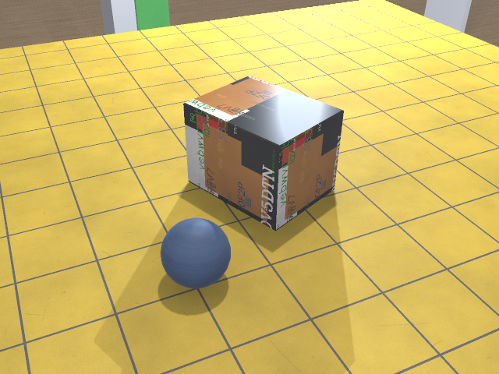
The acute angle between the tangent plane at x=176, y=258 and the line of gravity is 27°.
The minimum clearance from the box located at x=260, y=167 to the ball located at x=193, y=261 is 4.8 centimeters.
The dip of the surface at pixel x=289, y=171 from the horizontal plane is 90°.
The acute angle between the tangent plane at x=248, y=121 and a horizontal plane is 0°.
